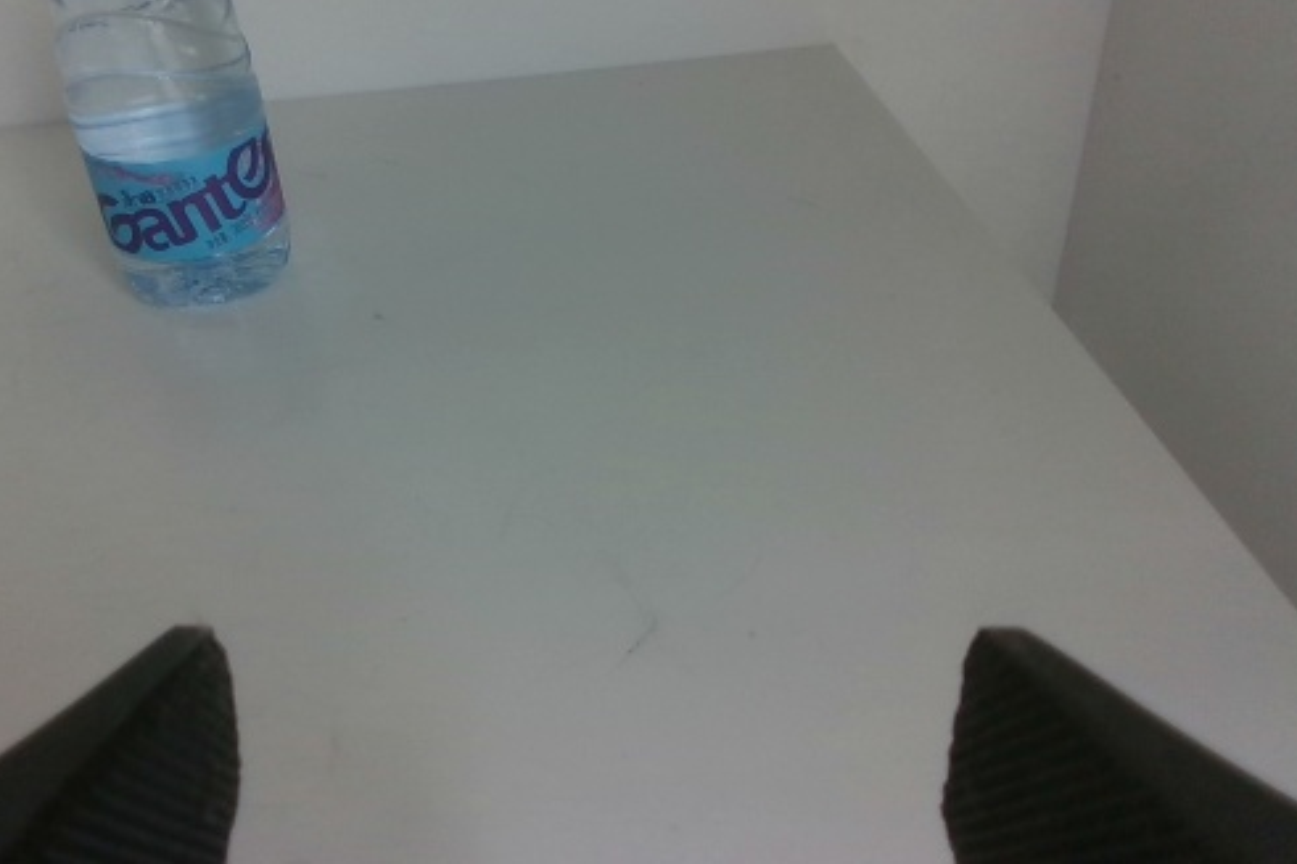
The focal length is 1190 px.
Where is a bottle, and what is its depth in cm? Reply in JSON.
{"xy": [154, 56], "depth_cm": 40.6}
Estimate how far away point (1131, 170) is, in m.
0.673
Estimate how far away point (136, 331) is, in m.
0.452
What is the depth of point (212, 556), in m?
0.343
